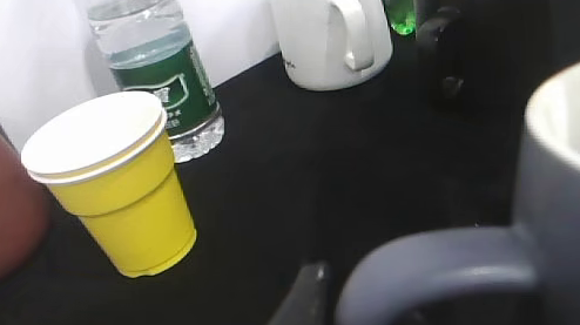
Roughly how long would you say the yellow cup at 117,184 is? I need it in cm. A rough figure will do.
10 cm
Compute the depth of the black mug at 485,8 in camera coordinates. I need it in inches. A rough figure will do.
13 in
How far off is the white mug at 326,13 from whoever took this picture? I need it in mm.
411 mm
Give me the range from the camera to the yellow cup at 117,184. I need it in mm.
277 mm
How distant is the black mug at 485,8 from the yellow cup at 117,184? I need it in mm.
223 mm
